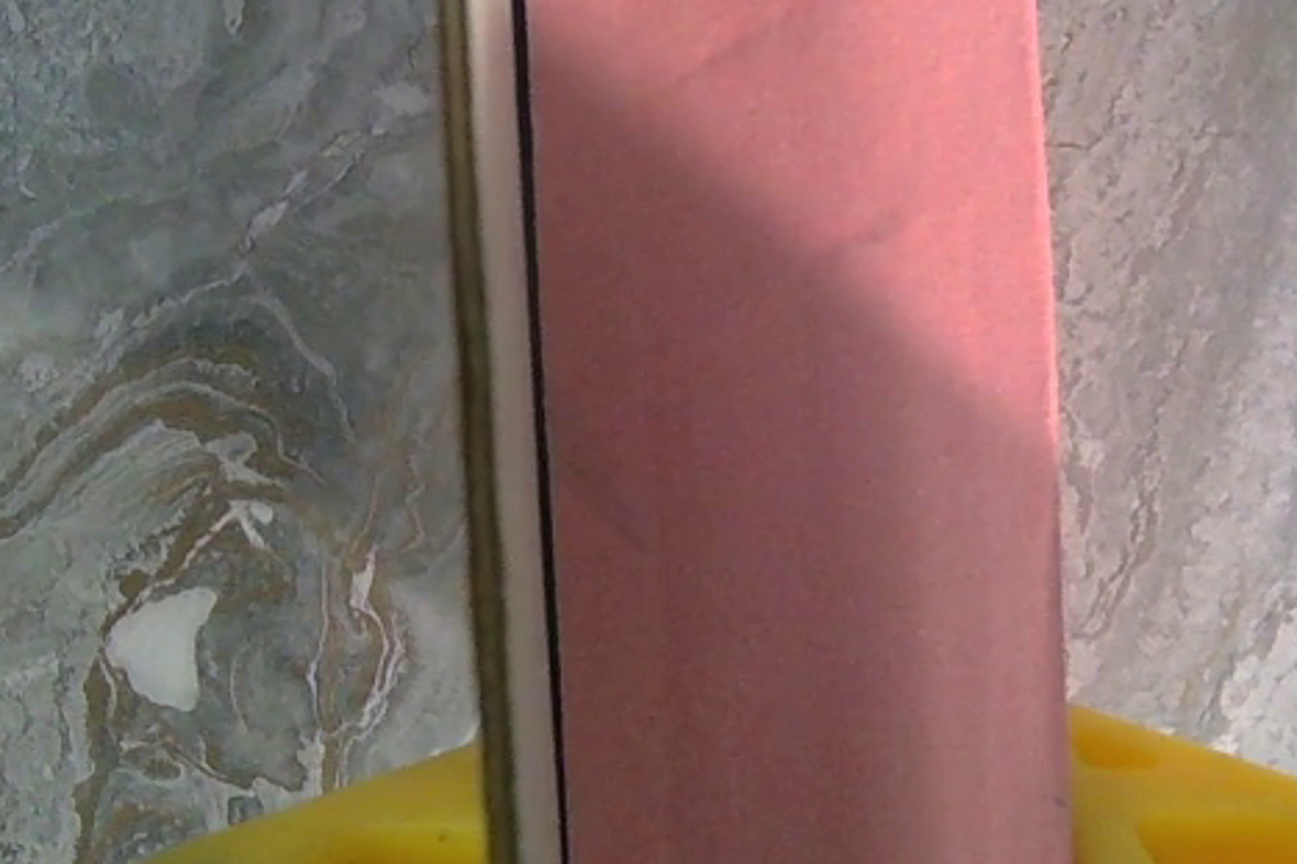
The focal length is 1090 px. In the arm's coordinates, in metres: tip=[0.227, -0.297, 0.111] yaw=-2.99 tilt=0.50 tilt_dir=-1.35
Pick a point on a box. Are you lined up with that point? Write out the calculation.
Box: pixel (779, 240)
Spot straight below the gripper: (812, 764)
Gap right in the picture ≈ -0.001 m
Gap up in the picture ≈ 0.040 m
Picture right, in the arm's axes = (cos(yaw), sin(yaw)) = (cos(-2.99), sin(-2.99)) = (-0.989, -0.151)
Picture up, in the arm's axes = (-sin(yaw), cos(yaw)) = (0.151, -0.989)
Move = gap right × picture right + gap up × picture up = -0.001 × (-0.989, -0.151) + 0.040 × (0.151, -0.989) = (0.007, -0.039) m
New position = tip + move = (0.227, -0.297) + (0.007, -0.039) = (0.234, -0.336) m
Length of the move = √(0.007² + (-0.039)²) = 0.040 m
Lined up (within 0.02 m)? 0.040 ≥ 0.02, so no
